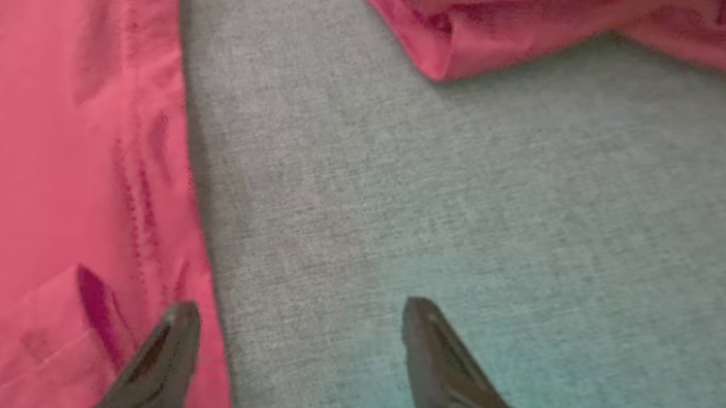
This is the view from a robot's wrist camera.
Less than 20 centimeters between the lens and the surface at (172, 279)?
Yes
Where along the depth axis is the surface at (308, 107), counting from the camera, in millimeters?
149 millimeters, roughly.
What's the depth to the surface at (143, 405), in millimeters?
Its depth is about 73 millimeters.
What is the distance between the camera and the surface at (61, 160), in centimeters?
Somewhere near 12.9 centimeters.
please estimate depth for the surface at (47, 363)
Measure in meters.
Maybe 0.096 meters.
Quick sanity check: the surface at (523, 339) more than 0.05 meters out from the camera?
Yes
